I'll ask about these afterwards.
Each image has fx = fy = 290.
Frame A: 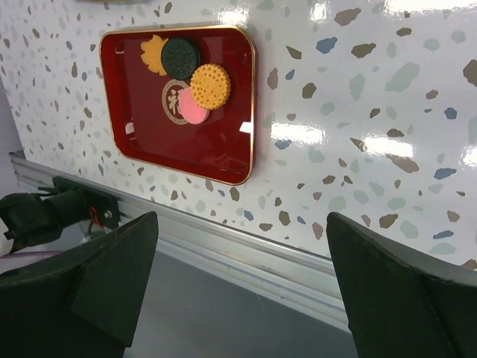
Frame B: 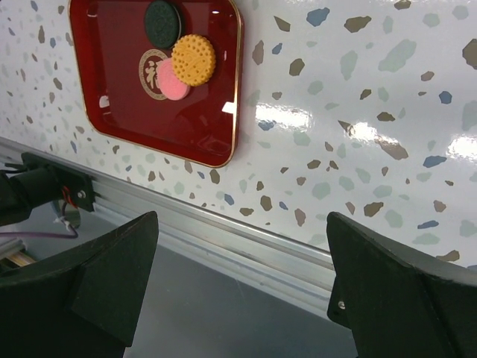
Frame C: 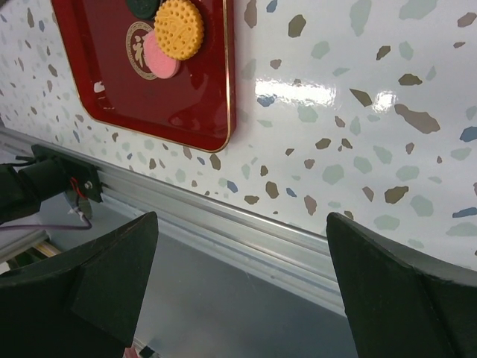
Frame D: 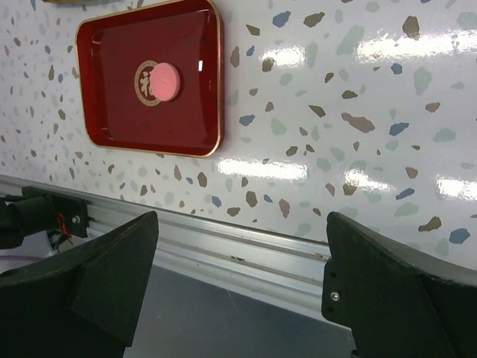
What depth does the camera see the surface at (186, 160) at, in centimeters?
around 37.3 centimeters
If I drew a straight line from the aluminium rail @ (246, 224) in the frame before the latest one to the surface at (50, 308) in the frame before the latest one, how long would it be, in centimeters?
around 26.9 centimeters
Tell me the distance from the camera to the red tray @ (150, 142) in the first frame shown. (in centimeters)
around 42.1 centimeters
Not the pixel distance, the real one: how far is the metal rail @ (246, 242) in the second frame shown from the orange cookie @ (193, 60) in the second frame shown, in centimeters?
around 21.6 centimeters
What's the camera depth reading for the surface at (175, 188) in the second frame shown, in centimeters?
around 39.4 centimeters
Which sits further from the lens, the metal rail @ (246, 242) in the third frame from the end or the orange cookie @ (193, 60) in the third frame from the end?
the metal rail
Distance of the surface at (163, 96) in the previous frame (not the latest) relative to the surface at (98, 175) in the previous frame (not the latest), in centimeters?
around 23.5 centimeters
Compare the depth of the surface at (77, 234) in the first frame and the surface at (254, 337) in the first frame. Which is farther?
the surface at (77, 234) in the first frame
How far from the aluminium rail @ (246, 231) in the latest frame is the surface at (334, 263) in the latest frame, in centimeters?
around 21.7 centimeters
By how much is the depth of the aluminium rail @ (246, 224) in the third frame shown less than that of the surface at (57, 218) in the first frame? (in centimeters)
17.0 centimeters
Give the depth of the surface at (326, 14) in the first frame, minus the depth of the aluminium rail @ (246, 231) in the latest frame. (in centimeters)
-9.8 centimeters
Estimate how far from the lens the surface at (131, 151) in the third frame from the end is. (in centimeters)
around 41.3 centimeters
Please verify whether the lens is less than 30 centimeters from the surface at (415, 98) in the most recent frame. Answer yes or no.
yes
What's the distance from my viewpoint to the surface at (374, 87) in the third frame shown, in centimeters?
around 20.1 centimeters
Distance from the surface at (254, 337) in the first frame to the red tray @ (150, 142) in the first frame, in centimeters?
around 32.5 centimeters
